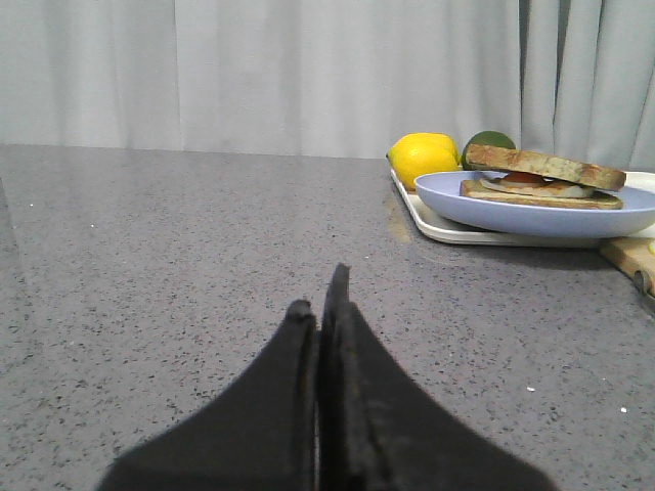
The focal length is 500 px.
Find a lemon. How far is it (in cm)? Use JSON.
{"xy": [420, 153], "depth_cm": 59.0}
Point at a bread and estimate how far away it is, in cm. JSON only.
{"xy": [485, 158], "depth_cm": 47.2}
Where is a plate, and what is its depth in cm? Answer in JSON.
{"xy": [606, 220], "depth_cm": 39.0}
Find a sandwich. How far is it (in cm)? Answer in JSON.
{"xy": [539, 179], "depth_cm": 47.6}
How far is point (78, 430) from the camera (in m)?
0.225
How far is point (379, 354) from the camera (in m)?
0.089
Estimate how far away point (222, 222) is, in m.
0.486
